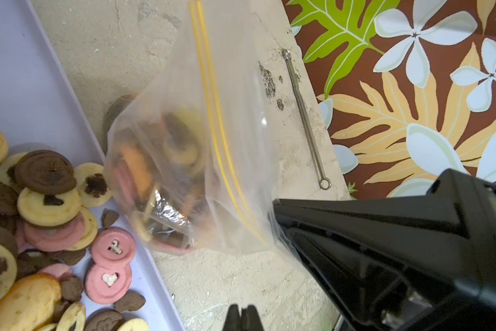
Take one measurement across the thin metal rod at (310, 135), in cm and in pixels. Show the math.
Physical size ≈ 24.9 cm
Endpoints: (283, 49), (327, 189)
Size in pixels = √((327 - 283)² + (189 - 49)²) = 147 px
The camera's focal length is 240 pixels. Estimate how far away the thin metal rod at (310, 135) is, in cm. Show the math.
Depth = focal length × physical size / size in pixels = 240 × 24.9 / 147 = 40.7 cm
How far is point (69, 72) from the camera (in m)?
0.195
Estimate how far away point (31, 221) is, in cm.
13.7
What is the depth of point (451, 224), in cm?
9.8
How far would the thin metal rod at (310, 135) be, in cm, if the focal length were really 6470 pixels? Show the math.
Depth = focal length × physical size / size in pixels = 6470 × 24.9 / 147 = 1095.9 cm
